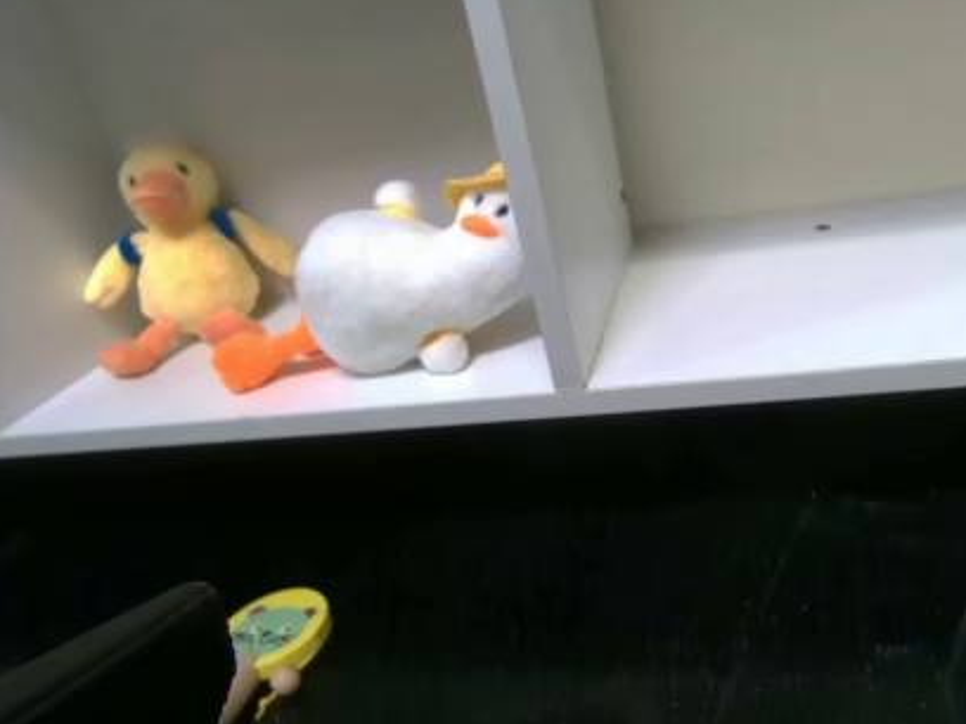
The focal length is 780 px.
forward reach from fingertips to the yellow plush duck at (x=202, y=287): 33cm
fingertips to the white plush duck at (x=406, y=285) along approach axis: 24cm
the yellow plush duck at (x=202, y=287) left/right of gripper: left
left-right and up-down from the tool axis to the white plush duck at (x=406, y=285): left by 9cm / down by 6cm
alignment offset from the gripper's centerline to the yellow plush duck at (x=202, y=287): left by 23cm / down by 10cm
